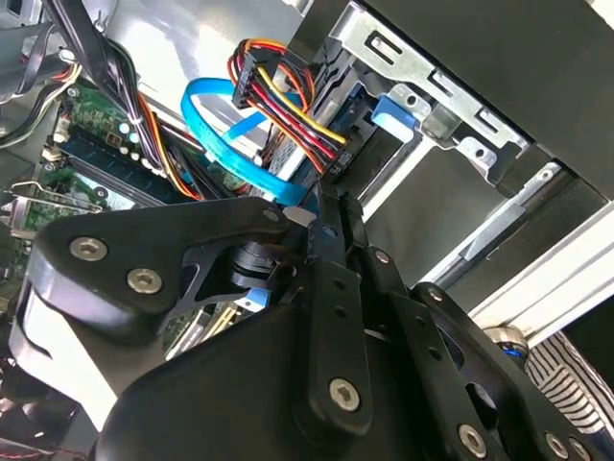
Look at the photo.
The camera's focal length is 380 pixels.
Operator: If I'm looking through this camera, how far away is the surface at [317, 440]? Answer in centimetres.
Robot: around 6.2 cm
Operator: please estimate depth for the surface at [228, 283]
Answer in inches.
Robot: around 4.3 in
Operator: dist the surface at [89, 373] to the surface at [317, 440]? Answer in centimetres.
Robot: around 4.1 cm
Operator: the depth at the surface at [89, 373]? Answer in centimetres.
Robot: around 6.5 cm
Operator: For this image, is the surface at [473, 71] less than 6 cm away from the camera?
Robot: no
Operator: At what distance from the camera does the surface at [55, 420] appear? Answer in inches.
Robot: around 12.0 in
